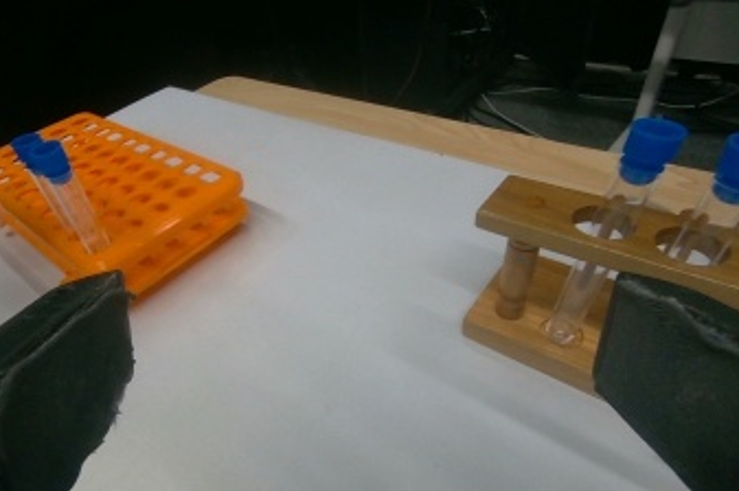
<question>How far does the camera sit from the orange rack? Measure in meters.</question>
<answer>0.331</answer>
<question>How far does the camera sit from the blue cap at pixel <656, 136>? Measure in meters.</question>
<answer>0.158</answer>
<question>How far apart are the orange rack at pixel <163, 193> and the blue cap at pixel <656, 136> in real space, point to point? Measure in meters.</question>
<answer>0.279</answer>
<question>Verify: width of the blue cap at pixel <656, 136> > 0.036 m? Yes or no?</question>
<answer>No</answer>
